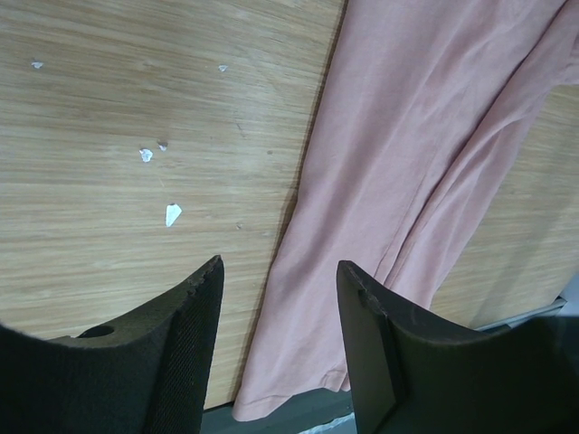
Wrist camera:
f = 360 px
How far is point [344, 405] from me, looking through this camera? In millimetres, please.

About 479mm

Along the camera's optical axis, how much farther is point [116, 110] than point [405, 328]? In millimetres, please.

About 100mm

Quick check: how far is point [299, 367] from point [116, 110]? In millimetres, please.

About 293mm

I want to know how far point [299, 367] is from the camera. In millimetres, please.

About 360mm

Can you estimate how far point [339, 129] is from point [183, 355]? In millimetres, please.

About 182mm

